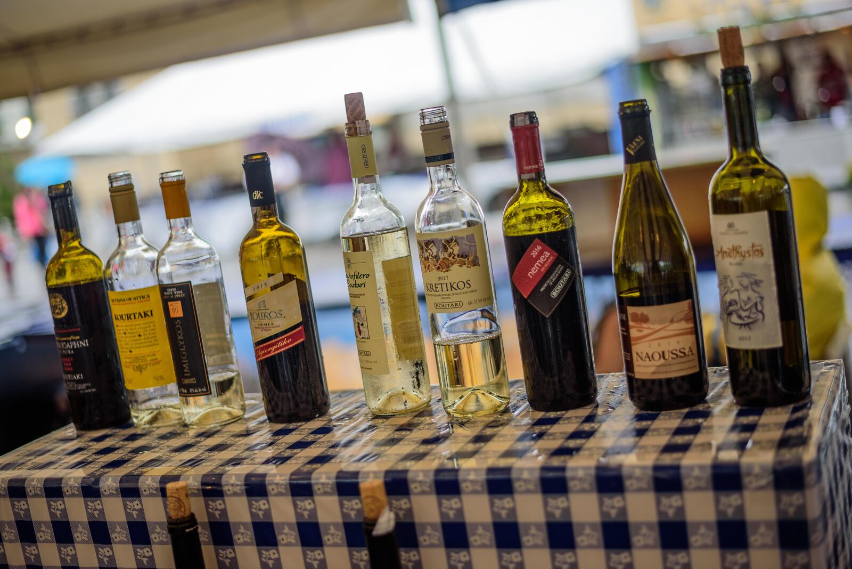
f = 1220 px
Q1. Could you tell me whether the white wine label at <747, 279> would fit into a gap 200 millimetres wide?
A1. yes

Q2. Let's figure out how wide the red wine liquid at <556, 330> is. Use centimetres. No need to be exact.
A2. The width across the red wine liquid at <556, 330> works out to 7 centimetres.

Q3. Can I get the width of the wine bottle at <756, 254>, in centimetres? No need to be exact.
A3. The wine bottle at <756, 254> measures 7 centimetres across.

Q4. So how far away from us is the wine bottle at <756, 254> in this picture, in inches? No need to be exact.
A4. The wine bottle at <756, 254> appears at a camera distance of 43 inches.

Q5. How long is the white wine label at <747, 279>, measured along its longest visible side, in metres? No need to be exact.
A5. End to end, the white wine label at <747, 279> spans about 0.12 metres.

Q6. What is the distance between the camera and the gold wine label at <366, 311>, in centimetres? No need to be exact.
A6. The gold wine label at <366, 311> has a depth from the camera of 125 centimetres.

